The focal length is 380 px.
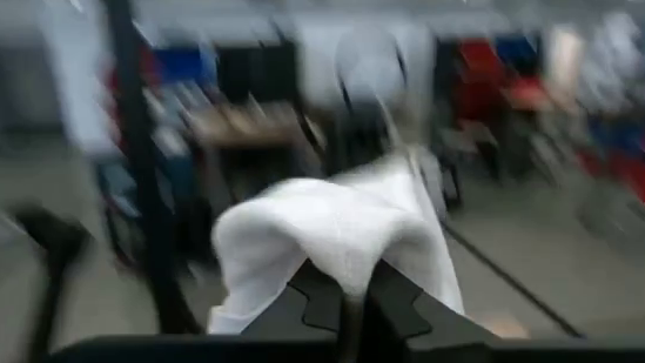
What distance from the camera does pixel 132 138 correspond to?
20.73 inches

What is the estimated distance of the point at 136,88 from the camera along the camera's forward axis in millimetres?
516

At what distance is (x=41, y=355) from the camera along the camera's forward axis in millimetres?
652

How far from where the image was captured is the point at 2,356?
1.960 metres

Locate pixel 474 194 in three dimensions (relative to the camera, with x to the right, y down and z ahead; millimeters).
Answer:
(1521, 133, 3882)

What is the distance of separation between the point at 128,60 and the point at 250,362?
566 millimetres

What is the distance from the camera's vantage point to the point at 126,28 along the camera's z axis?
500 millimetres

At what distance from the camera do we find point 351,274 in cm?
8.1

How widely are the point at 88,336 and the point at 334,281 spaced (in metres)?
2.540

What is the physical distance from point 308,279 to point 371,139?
35.3cm

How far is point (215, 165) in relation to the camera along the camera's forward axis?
2631mm

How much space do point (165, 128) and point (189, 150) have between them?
20.7cm

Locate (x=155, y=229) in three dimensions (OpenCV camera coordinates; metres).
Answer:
(-0.254, 0.074, 0.567)

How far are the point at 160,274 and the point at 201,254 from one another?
212.4 cm

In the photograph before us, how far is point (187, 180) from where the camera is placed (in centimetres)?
246.1

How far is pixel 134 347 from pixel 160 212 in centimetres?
57.9

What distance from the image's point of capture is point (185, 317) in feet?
2.020

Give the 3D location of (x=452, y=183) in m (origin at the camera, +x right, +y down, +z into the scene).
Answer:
(0.135, 0.003, 0.401)
